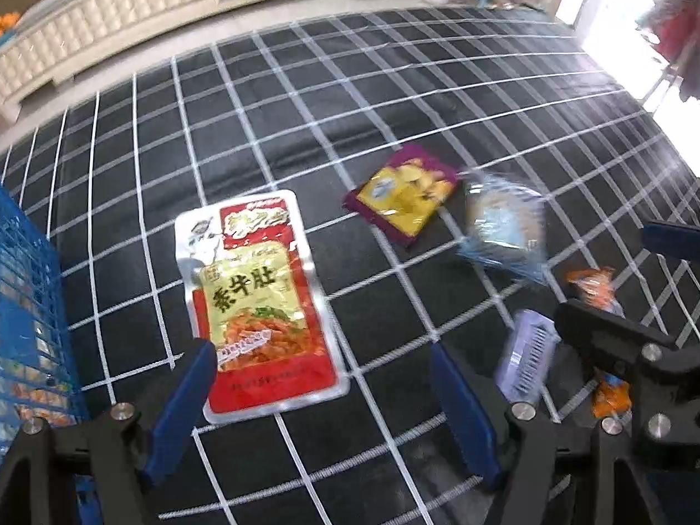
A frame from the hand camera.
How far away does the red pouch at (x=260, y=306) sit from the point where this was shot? The red pouch at (x=260, y=306) sits about 19.4 cm away.
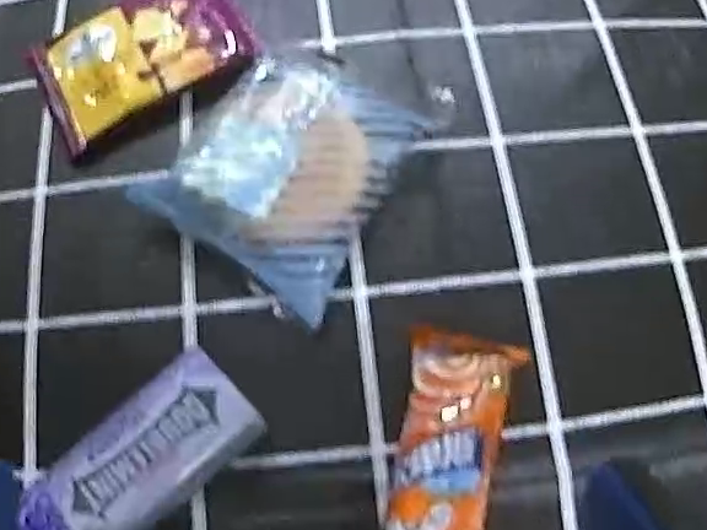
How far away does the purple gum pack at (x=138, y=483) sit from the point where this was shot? The purple gum pack at (x=138, y=483) sits about 18.5 cm away.
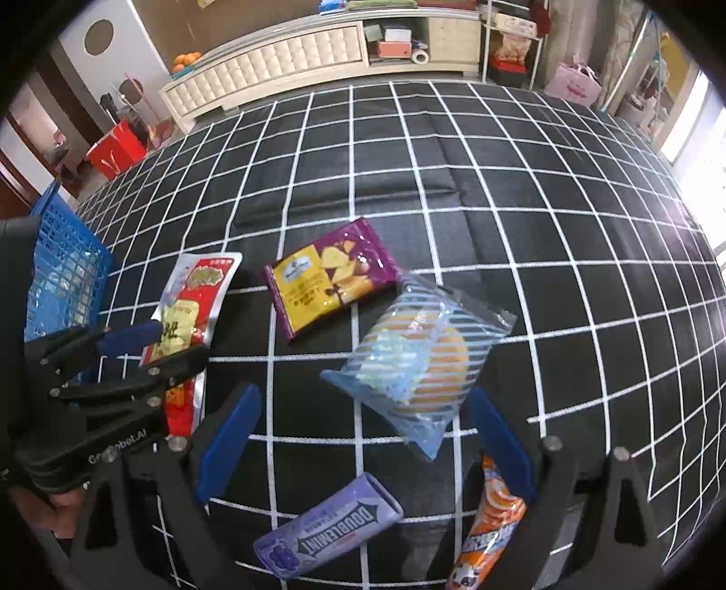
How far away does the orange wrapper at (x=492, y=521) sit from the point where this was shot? The orange wrapper at (x=492, y=521) sits about 8.9 cm away.
